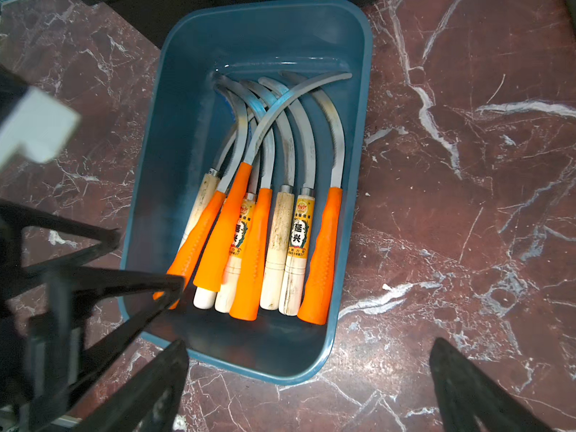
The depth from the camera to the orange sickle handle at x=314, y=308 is 27.0 centimeters.
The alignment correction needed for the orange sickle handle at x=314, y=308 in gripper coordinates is 0.6 centimeters to the right and 12.1 centimeters down.
